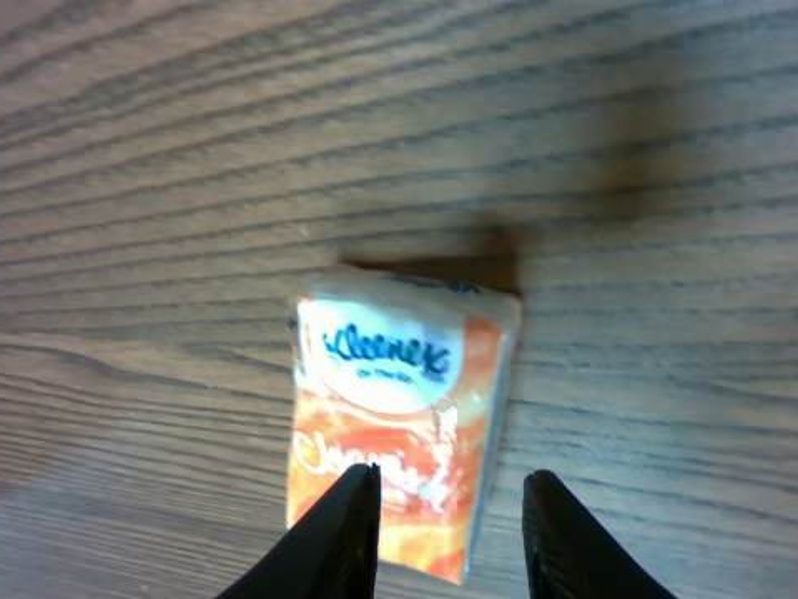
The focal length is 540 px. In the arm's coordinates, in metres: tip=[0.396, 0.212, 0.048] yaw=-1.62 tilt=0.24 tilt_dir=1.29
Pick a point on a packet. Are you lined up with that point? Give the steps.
Packet: pixel (408, 338)
Where the gripper would land: (481, 411)
Error right in the image ≈ -0.016 m
Error up in the image ≈ 0.018 m
Image right, in the arm's axes = (cos(yaw), sin(yaw)) = (cos(-1.62), sin(-1.62)) = (-0.049, -0.999)
Image up, in the arm's axes = (-sin(yaw), cos(yaw)) = (0.999, -0.049)
Move = error right × image right + error up × image up = -0.016 × (-0.049, -0.999) + 0.018 × (0.999, -0.049) = (0.019, 0.015) m
Target = tip + move = (0.396, 0.212) + (0.019, 0.015) = (0.415, 0.227) m
Length of the move = √(0.019² + 0.015²) = 0.024 m
Lined up (within 0.02 m)? 0.024 ≥ 0.02, so no
